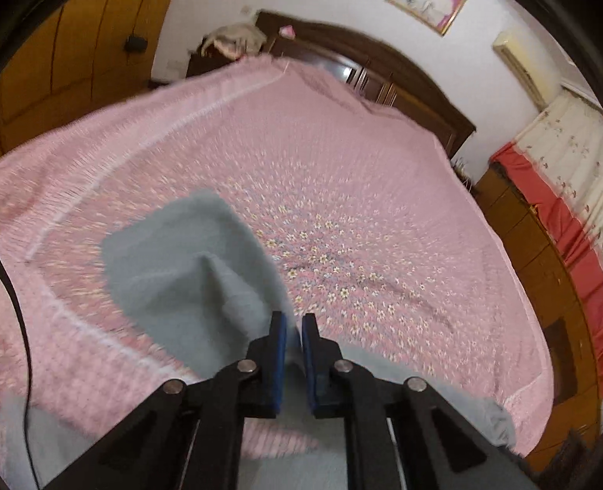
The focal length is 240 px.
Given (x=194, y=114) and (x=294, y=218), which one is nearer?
(x=294, y=218)

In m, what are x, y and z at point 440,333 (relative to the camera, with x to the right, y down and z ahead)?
(0.207, 0.126, 0.290)

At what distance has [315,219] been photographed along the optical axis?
1.104 ft

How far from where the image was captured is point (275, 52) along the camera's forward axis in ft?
4.448

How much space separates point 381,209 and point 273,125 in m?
0.325

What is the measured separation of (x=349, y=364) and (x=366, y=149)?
0.722m

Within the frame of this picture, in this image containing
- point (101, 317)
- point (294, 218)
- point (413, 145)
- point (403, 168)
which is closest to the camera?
point (101, 317)

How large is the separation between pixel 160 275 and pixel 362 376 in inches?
7.53

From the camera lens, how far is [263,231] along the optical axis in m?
0.281

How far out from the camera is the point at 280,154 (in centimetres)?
43.1

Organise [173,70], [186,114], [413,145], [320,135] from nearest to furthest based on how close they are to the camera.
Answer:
1. [186,114]
2. [320,135]
3. [413,145]
4. [173,70]

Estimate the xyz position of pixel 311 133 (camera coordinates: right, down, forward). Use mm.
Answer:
(29, -293, 582)

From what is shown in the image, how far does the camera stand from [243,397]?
6.2cm

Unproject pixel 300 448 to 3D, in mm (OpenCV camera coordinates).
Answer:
(2, 166, 142)

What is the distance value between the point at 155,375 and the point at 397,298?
11.46 inches

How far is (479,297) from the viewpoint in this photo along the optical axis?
0.413 m

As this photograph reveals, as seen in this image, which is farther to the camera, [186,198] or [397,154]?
[397,154]

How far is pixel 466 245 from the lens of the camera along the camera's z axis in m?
0.554

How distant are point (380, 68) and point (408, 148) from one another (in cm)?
97.6

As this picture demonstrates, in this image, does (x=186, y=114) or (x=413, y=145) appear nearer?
(x=186, y=114)

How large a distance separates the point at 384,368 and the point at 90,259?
12.52 inches

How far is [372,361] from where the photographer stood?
216 mm

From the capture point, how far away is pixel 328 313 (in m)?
0.242
